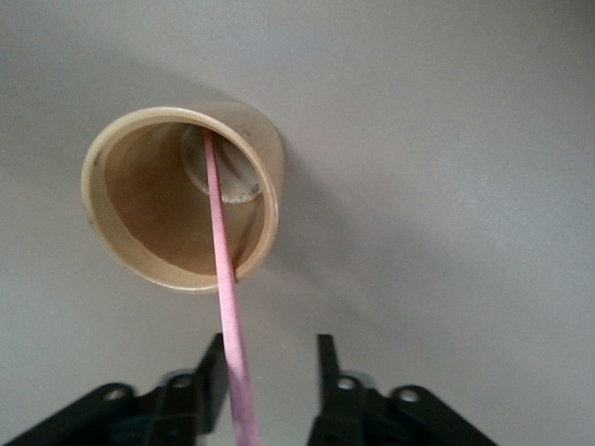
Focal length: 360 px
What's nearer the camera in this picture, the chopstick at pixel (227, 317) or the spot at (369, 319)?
the chopstick at pixel (227, 317)
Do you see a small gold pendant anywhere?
nope
